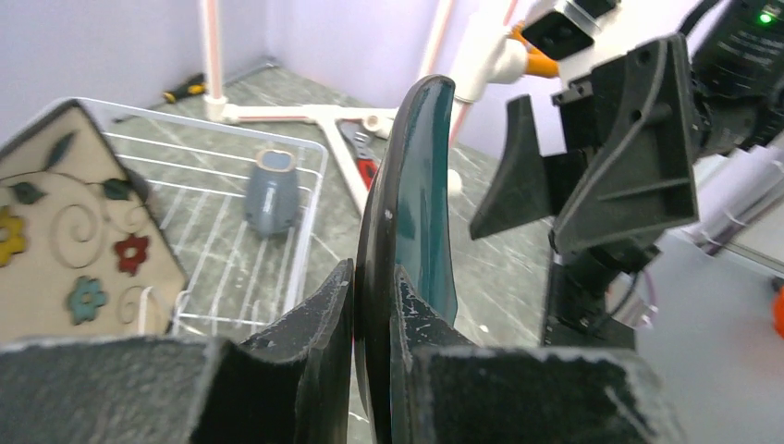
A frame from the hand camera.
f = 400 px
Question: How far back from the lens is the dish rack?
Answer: 23.9 inches

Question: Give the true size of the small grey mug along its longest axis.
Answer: 4.0 inches

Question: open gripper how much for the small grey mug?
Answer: 2.4 inches

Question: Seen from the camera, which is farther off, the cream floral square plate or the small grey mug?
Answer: the small grey mug

